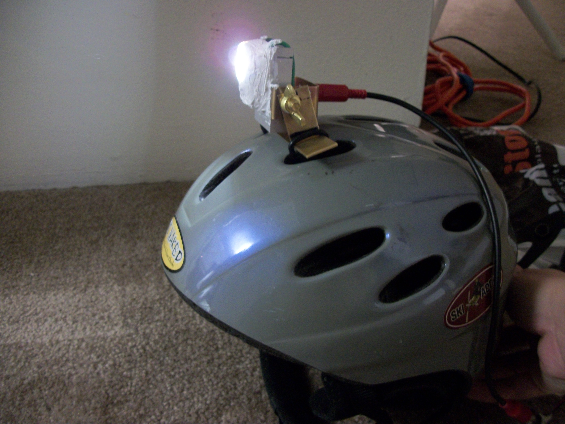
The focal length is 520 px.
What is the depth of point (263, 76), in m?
0.349
